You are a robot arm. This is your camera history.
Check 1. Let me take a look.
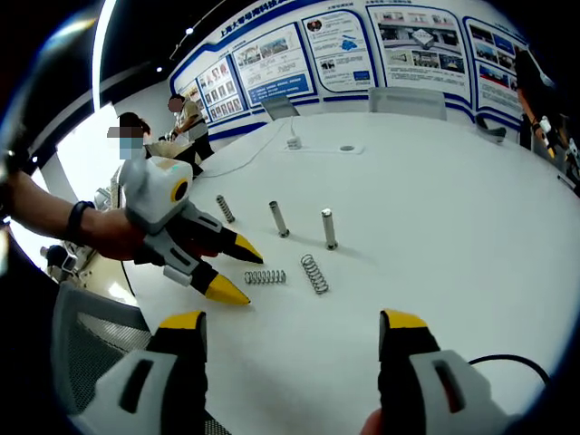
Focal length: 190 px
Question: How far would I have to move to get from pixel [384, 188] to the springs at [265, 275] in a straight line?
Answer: I get 25 cm.

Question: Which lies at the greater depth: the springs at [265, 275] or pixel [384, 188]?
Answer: It's pixel [384, 188].

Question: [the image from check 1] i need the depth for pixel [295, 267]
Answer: Depth: 24 cm.

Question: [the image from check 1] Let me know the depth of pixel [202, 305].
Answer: 22 cm.

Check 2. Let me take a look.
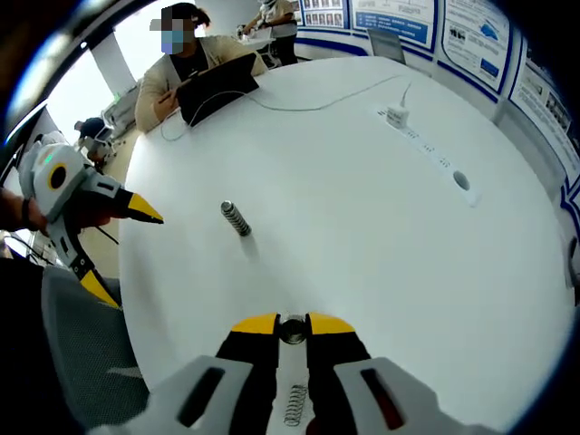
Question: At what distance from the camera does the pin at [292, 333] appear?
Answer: Around 10 cm.

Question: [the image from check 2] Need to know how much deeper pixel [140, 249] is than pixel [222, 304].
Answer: 5 cm, approximately.

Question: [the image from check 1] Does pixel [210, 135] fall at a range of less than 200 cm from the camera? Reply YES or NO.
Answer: NO

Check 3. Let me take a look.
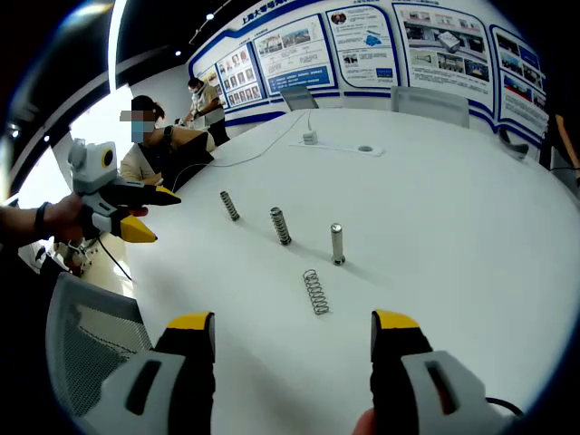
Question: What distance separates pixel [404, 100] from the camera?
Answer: Pixel [404, 100] sits about 69 cm away.

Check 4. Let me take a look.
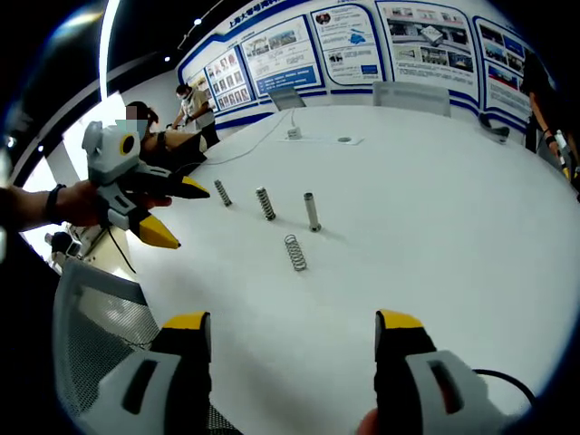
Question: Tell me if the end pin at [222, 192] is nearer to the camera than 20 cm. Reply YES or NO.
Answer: NO

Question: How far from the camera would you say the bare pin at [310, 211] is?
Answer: Roughly 24 cm.

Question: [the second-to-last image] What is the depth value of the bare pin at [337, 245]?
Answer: About 20 cm from the camera.

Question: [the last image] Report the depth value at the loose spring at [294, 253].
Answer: About 23 cm from the camera.

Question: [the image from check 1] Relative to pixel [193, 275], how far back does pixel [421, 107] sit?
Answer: Roughly 50 cm farther from the camera.

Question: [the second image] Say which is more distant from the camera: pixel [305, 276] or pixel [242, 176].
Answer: Pixel [242, 176] is further away.

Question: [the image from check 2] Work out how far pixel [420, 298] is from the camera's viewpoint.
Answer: That's 16 cm.

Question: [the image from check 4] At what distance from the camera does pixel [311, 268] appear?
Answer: It's 22 cm away.

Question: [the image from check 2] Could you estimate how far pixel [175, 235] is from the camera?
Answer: About 24 cm from the camera.

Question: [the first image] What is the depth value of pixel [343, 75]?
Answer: Roughly 158 cm from the viewpoint.

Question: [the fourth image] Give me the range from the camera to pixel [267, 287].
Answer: That's 22 cm.

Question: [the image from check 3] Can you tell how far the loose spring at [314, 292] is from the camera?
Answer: It's 20 cm away.

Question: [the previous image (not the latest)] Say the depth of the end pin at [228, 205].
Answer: That's 31 cm.

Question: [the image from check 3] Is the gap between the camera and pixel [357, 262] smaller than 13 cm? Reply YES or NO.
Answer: NO

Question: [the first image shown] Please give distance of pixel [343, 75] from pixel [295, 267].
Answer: Best guess: 222 cm.

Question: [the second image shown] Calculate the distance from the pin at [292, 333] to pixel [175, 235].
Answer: Somewhere around 23 cm.

